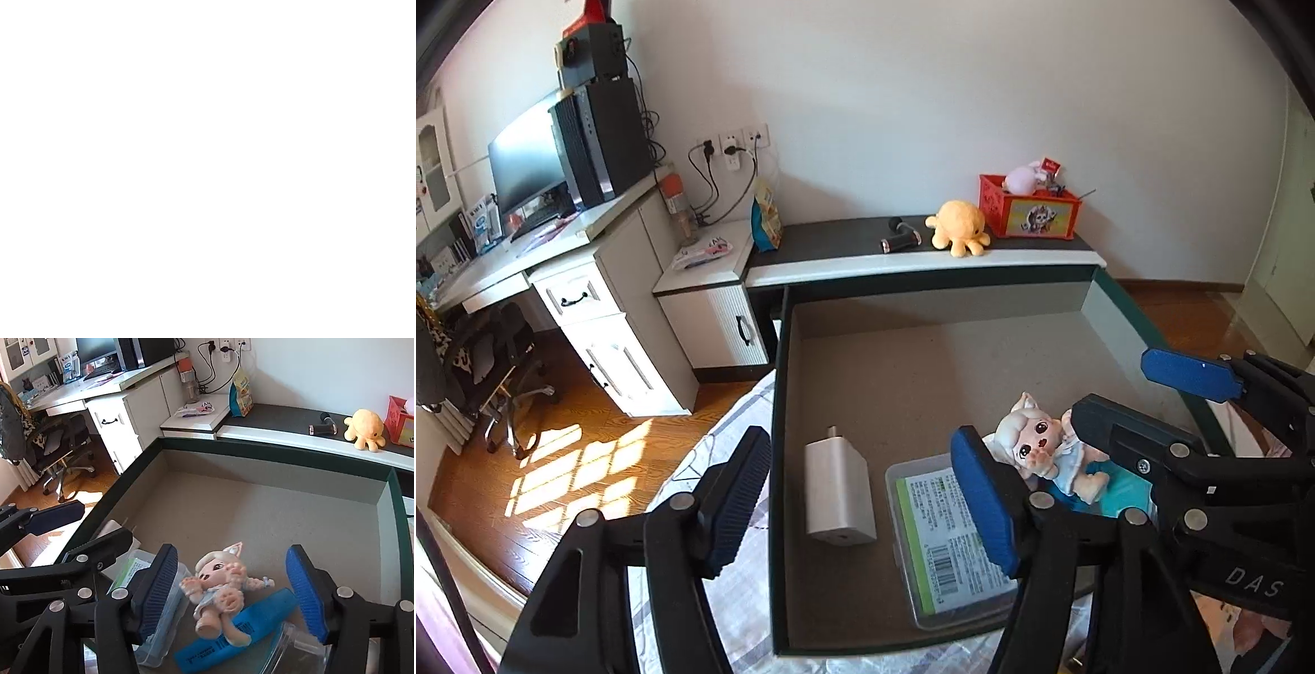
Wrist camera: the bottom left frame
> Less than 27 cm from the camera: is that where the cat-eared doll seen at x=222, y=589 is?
Yes.
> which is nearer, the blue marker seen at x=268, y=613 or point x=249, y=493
Pretty sure it's the blue marker seen at x=268, y=613.
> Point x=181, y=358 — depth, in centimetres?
I'd estimate 102.6 cm.
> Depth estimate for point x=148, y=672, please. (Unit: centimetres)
Estimated at 13.9 cm.
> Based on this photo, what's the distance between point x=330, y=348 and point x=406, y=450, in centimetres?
Roughly 57.3 cm.
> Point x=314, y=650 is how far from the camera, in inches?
That's 3.8 in.
